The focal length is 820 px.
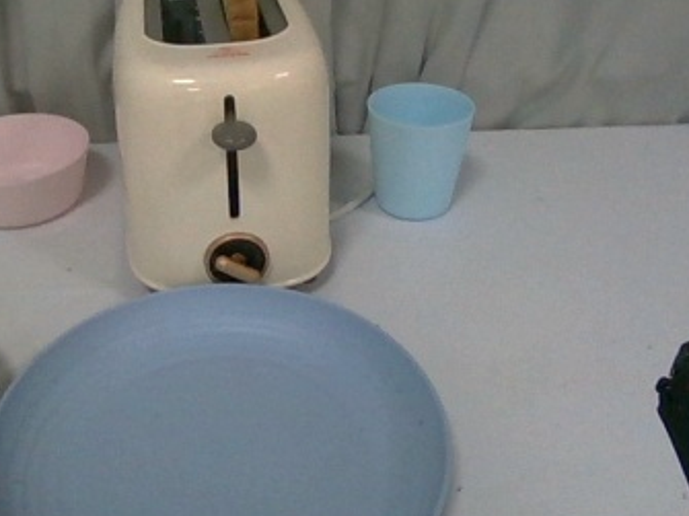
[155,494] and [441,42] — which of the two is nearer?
[155,494]

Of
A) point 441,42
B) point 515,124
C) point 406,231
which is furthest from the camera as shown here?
point 515,124

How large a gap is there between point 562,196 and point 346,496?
0.347m

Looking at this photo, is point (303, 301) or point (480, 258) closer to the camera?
point (303, 301)

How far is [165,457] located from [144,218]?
0.481 feet

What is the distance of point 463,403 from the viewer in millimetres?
475

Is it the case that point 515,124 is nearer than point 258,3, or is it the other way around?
point 258,3

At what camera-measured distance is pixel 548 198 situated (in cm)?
66.4

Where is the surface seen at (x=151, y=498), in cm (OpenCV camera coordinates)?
(-9.4, 11.7, 39.9)

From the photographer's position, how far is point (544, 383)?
492 mm

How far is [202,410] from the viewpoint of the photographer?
0.448 m

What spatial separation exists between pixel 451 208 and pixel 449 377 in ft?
0.611

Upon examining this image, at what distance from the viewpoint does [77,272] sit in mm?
552

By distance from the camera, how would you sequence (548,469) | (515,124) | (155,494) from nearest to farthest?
(155,494) → (548,469) → (515,124)

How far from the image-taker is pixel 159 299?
0.491m

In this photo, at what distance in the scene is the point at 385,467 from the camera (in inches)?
16.61

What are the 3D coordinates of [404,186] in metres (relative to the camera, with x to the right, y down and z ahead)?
(0.042, -0.053, 0.611)

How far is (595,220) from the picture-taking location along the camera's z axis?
639 millimetres

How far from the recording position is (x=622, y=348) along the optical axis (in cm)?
52.3

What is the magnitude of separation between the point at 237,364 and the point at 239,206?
92mm

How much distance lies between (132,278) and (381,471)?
227mm

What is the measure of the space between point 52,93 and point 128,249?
0.208 meters

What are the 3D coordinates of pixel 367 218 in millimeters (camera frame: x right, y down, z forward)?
(16, -30, 626)
